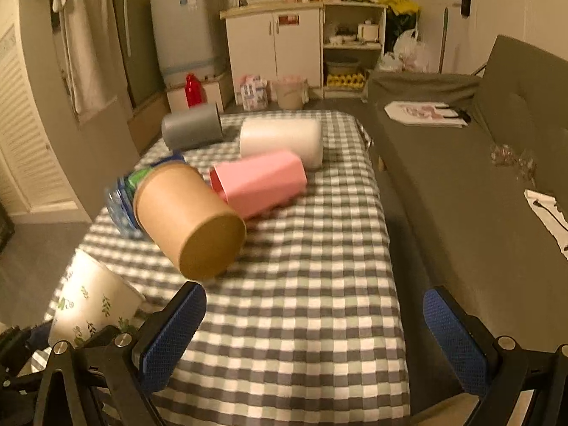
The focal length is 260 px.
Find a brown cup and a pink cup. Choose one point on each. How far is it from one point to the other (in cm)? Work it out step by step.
Brown cup: at (194, 228), depth ~ 18.2 cm
Pink cup: at (253, 183), depth ~ 25.4 cm
Gap in the image plane ~ 4.9 cm
Depth gap = 25.4 - 18.2 = 7.2 cm
Total distance = sqrt(gap in the image plane**2 + depth gap**2) = sqrt(4.9**2 + 7.2**2) = 8.7 cm
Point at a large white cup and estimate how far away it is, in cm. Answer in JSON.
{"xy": [104, 289], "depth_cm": 13.7}
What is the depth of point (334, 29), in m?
1.750
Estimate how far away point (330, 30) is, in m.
1.748
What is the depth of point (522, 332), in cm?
34.2
